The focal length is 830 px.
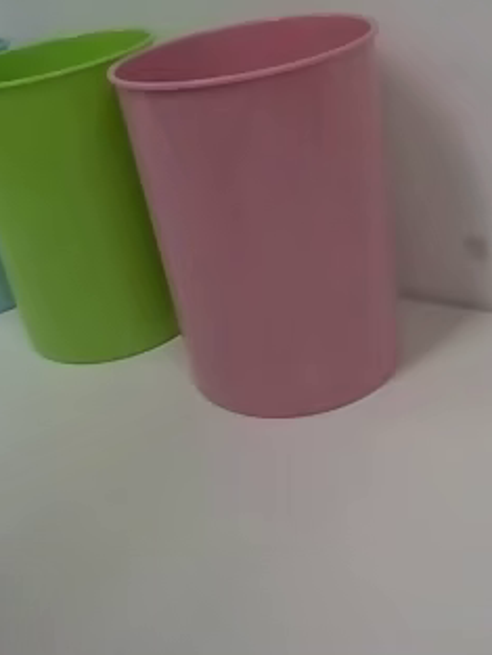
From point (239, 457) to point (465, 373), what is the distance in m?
0.158

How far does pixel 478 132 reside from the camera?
54.6 cm

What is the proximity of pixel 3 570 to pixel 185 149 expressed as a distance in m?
0.250

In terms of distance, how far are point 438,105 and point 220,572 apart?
1.092 feet

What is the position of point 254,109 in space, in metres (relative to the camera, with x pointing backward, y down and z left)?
(-0.426, -0.115, -0.004)

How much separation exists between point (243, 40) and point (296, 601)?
0.362 meters

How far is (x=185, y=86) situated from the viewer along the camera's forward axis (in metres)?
0.423

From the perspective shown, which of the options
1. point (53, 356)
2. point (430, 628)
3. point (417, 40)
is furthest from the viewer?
point (53, 356)

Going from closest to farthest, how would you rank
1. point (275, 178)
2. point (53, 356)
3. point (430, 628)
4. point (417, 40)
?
1. point (430, 628)
2. point (275, 178)
3. point (417, 40)
4. point (53, 356)

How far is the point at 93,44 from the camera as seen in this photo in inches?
25.58

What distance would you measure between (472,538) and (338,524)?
0.068 metres

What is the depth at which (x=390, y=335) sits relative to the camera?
1.779ft

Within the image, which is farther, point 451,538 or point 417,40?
point 417,40

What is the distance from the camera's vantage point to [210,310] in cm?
51.1

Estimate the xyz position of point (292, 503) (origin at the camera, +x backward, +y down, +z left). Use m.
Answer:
(-0.463, 0.096, -0.025)

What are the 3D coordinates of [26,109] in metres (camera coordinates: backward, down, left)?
(-0.529, -0.144, 0.145)

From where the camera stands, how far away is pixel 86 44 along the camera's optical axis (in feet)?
2.142

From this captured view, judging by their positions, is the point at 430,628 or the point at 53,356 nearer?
the point at 430,628

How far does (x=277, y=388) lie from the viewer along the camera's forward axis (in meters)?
0.520

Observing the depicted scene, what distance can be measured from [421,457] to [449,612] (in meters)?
0.110

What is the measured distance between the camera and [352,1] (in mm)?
545

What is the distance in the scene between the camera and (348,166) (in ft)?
1.524

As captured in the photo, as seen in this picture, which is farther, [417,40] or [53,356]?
[53,356]
